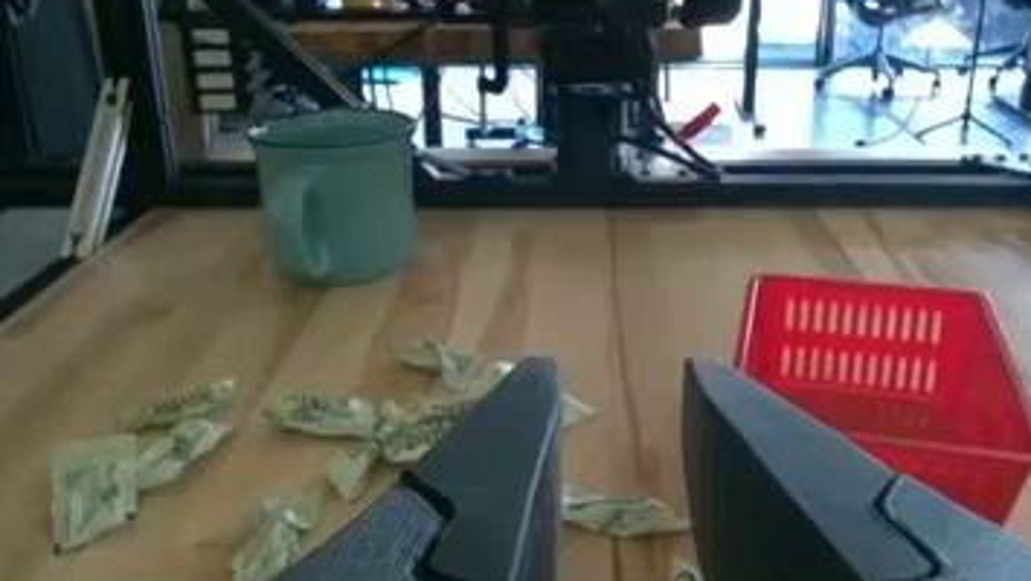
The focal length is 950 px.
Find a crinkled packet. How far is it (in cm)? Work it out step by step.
Location: (97, 466)
Opposite edges: (52, 497), (136, 492)
Apparent size = √((136 - 52)² + (497 - 492)²) = 84 px
Real size ≈ 3.5 cm
Distance from the camera = focal length × real size / apparent size = 950 × 3.5 / 84 = 39.6 cm
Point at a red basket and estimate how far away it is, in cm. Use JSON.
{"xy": [884, 355], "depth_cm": 47.0}
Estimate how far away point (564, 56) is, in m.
0.713
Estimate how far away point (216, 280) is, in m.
0.629
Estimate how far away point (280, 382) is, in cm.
49.7
